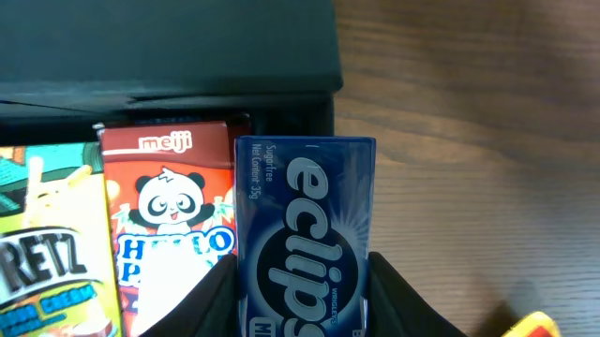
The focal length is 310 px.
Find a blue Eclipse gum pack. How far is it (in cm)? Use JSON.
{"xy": [305, 176], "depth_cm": 7.8}
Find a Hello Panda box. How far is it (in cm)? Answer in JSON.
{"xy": [167, 160], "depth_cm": 14.4}
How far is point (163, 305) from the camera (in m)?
0.151
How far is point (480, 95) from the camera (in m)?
0.206
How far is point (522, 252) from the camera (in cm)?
22.7
